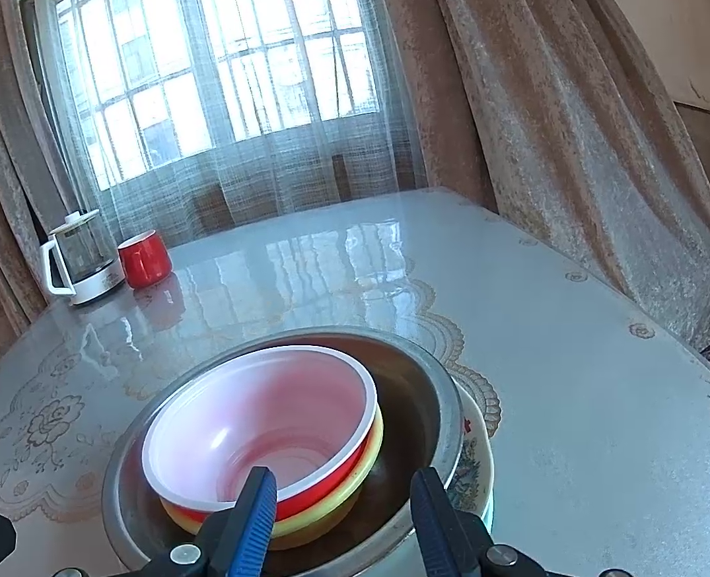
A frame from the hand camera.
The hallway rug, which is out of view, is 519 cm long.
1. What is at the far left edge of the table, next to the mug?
It is a glass kettle with a white handle and base.
2. The off-centre red bowl near <263, 436>: more than 130mm from the lens or not? Write 1 for yes and 0 for no.
1
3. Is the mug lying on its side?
No, the mug is standing upright.
4. How far from the camera would you say point <543, 168> is? A rough figure will do.
~861mm
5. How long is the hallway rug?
The hallway rug is 519 cm long.
6. Guess how far point <257, 533> is from the lens. A rough figure will do.
~83mm
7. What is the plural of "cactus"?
Cacti or cactuses
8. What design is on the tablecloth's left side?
Flowers with a lacy, scalloped border
